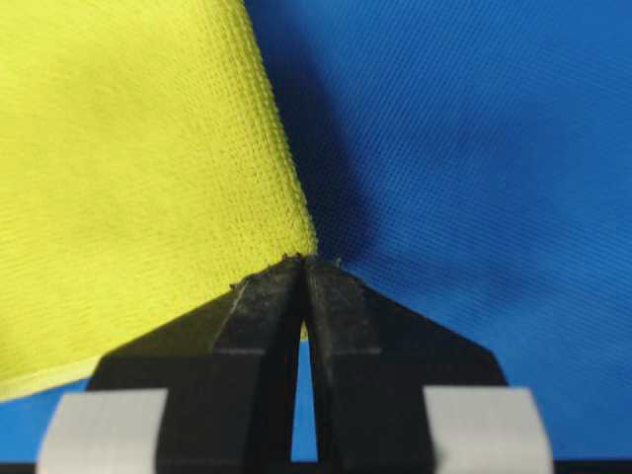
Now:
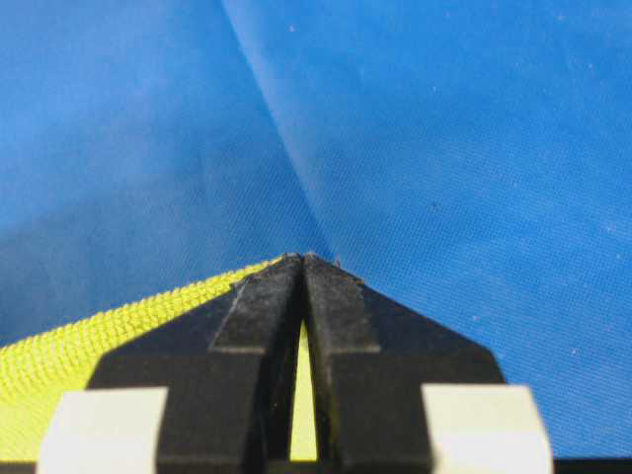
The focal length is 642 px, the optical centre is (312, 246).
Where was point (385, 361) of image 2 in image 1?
on the gripper
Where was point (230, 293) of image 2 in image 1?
on the gripper
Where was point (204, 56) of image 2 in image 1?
out of view
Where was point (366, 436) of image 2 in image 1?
on the gripper
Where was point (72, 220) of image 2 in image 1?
out of view
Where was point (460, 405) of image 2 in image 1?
on the gripper
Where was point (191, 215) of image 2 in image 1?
out of view
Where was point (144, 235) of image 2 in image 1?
out of view
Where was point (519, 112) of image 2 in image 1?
out of view
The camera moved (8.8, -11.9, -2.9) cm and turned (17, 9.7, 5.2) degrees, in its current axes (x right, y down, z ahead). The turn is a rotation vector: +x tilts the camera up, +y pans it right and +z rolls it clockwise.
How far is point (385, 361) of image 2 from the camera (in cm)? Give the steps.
Match in image 1: it moves with the camera, so can't triangulate
Depth ~ 8.5 cm
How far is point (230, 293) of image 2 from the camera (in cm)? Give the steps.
Match in image 1: it moves with the camera, so can't triangulate
Depth ~ 11.7 cm
